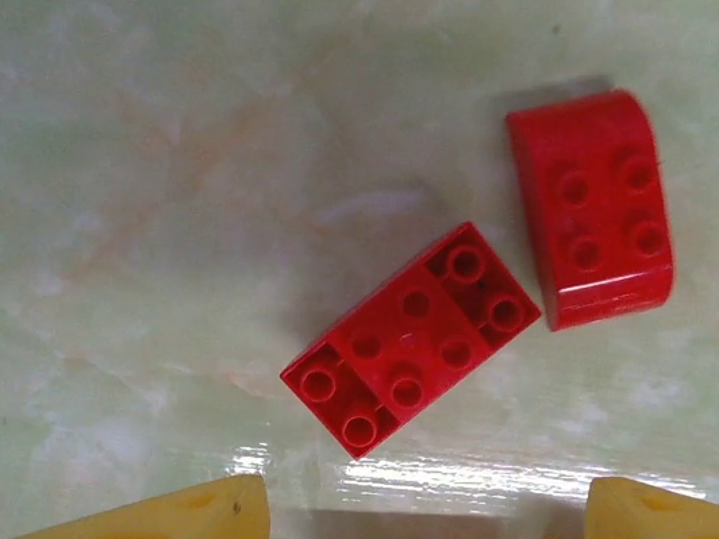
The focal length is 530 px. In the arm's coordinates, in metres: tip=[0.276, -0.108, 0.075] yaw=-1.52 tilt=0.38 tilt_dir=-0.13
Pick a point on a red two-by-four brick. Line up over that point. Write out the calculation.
Red two-by-four brick: pixel (414, 338)
Going straight down, the gripper lands at: (416, 397)
Offset right in the picture ≈ -0.001 m
Offset up in the picture ≈ 0.015 m
Picture right, in the arm's axes = (cos(yaw), sin(yaw)) = (cos(-1.52), sin(-1.52)) = (0.051, -0.999)
Picture up, in the arm's axes = (-sin(yaw), cos(yaw)) = (0.999, 0.051)
Move = offset right × picture right + offset up × picture up = -0.001 × (0.051, -0.999) + 0.015 × (0.999, 0.051) = (0.015, 0.002) m
Target = tip + move = (0.276, -0.108) + (0.015, 0.002) = (0.291, -0.106) m
Length of the move = √(0.015² + 0.002²) = 0.015 m
Lined up already (within 0.02 m)? 0.015 < 0.02, so yes
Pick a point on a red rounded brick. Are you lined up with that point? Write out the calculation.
Red rounded brick: pixel (592, 210)
Going straight down, the gripper lands at: (416, 397)
Offset right in the picture ≈ 0.043 m
Offset up in the picture ≈ 0.047 m
Picture right, in the arm's axes = (cos(yaw), sin(yaw)) = (cos(-1.52), sin(-1.52)) = (0.051, -0.999)
Picture up, in the arm's axes = (-sin(yaw), cos(yaw)) = (0.999, 0.051)
Move = offset right × picture right + offset up × picture up = 0.043 × (0.051, -0.999) + 0.047 × (0.999, 0.051) = (0.049, -0.041) m
Target = tip + move = (0.276, -0.108) + (0.049, -0.041) = (0.325, -0.149) m
Length of the move = √(0.049² + (-0.041)²) = 0.064 m
Lined up (within 0.02 m)? 0.064 ≥ 0.02, so no
